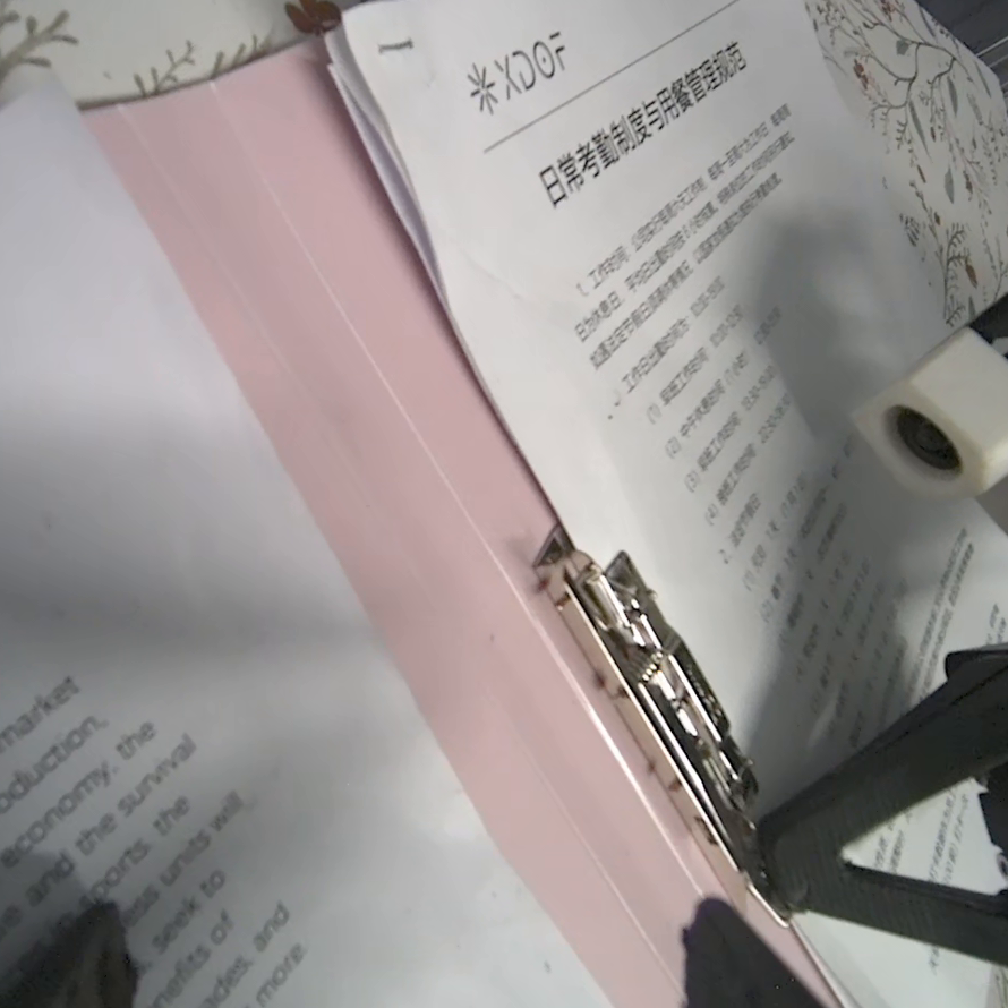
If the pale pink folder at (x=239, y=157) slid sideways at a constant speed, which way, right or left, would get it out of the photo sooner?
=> left
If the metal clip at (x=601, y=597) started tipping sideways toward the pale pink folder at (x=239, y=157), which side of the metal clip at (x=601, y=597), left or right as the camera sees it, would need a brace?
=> left
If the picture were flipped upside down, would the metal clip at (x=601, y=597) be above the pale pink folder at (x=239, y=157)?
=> yes
